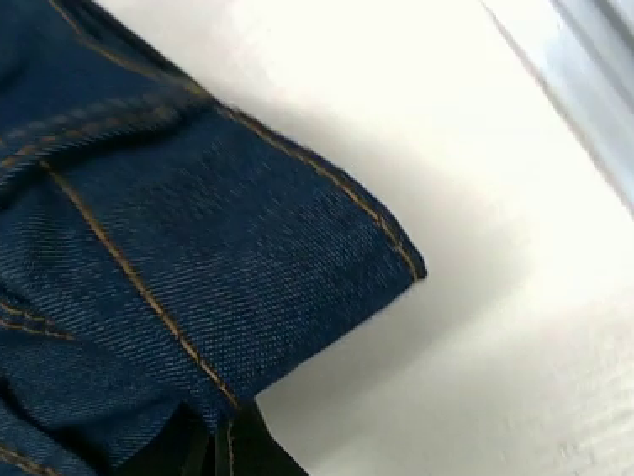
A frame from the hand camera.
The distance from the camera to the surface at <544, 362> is 193 mm.
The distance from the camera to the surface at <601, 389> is 191 mm.
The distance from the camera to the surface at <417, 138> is 194 mm.
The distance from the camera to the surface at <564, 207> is 187 mm.
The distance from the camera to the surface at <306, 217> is 150 mm.
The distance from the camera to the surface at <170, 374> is 134 mm.
